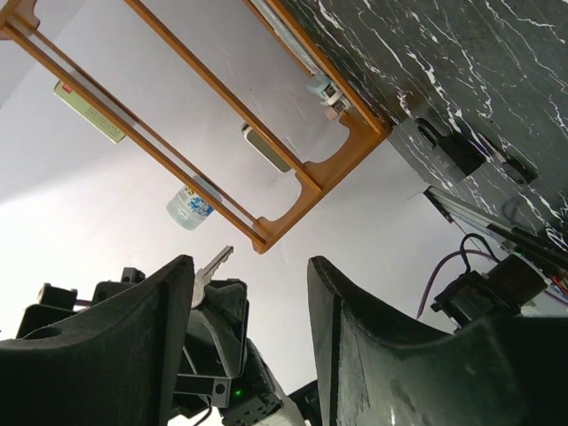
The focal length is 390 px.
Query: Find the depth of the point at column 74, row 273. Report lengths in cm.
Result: 84.9
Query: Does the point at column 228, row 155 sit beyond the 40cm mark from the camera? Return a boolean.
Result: true
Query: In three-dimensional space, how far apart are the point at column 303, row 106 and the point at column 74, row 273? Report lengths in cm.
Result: 62.6
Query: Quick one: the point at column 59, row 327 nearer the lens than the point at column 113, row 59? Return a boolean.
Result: true
